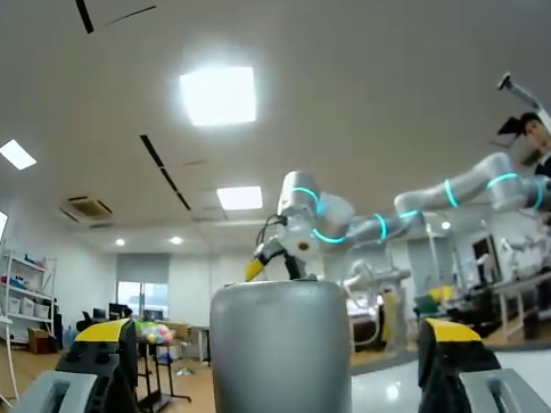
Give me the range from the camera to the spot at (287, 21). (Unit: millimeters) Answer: 1325 millimeters.
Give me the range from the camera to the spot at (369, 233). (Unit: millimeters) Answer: 714 millimeters.
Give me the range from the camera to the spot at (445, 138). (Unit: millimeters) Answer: 2365 millimeters.
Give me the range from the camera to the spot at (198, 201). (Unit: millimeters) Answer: 3490 millimeters.
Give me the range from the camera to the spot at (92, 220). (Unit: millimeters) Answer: 3604 millimeters.
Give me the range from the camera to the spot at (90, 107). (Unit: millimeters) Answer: 1657 millimeters.
